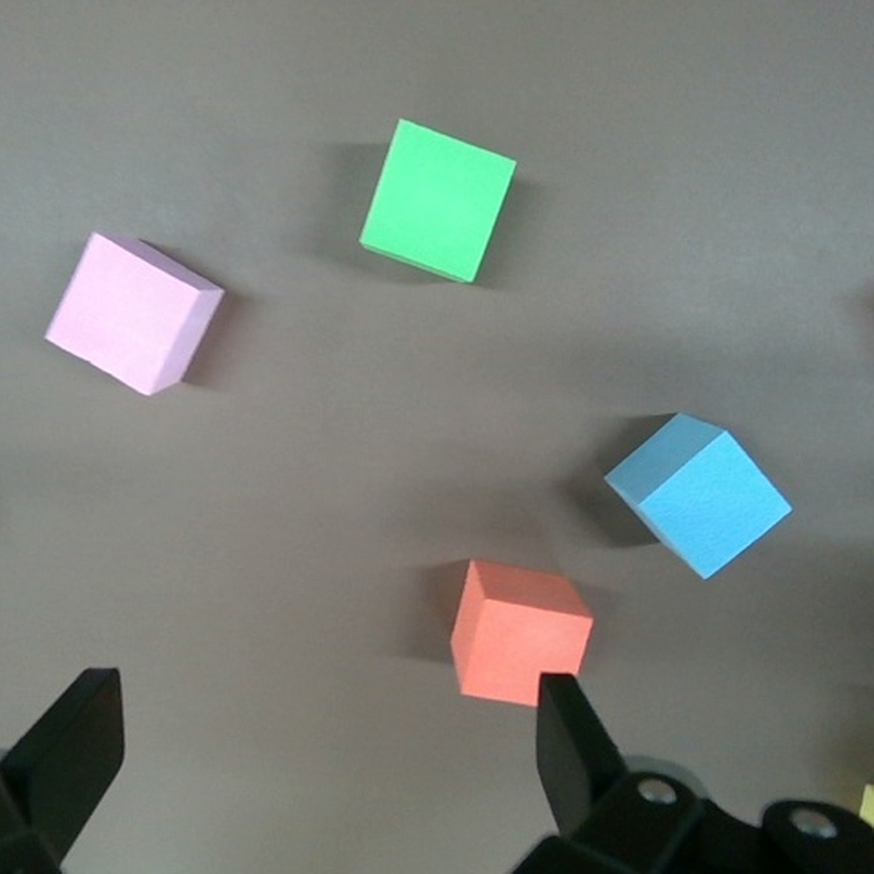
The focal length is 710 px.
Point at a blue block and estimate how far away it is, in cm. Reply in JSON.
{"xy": [698, 490], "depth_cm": 37.5}
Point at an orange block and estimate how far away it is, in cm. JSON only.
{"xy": [523, 619], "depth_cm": 39.3}
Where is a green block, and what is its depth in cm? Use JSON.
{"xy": [443, 186], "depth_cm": 34.5}
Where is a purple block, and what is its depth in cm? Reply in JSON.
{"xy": [135, 310], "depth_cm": 36.2}
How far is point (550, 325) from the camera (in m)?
0.417
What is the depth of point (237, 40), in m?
0.387
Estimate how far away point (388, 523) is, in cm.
44.6
